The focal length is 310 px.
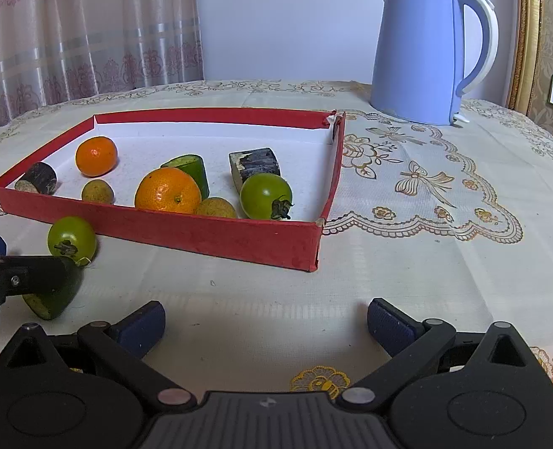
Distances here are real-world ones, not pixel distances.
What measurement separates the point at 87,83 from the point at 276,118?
3.024ft

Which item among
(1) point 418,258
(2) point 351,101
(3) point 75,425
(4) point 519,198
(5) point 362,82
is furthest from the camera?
(5) point 362,82

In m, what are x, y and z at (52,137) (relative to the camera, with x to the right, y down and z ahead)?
(-0.364, -0.144, 0.402)

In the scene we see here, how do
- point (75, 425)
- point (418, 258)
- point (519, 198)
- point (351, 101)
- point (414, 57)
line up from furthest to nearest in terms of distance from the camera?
point (351, 101) > point (414, 57) > point (519, 198) > point (418, 258) > point (75, 425)

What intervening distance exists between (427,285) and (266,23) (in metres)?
1.173

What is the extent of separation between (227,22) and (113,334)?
51.91 inches

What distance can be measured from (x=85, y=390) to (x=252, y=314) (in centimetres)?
10.9

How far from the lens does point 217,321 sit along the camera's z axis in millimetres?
150

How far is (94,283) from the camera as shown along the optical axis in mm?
166

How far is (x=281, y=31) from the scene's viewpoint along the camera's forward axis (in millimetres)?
1016

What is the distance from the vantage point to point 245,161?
0.217m

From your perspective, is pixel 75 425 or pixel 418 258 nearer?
pixel 75 425

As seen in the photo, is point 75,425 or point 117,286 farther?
point 117,286

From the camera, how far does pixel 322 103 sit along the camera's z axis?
1.523 ft

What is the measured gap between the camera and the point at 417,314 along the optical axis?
0.151 m

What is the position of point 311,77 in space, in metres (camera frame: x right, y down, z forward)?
(0.134, -0.549, 1.078)

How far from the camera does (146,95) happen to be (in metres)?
0.536

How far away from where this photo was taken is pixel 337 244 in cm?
19.8

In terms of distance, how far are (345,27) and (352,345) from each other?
42.90 inches

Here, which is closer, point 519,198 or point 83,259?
point 83,259

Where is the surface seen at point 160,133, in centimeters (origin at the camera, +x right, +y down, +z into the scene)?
(-13.6, -10.8, 34.2)

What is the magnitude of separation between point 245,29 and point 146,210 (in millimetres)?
1178

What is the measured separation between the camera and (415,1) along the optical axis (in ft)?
1.067
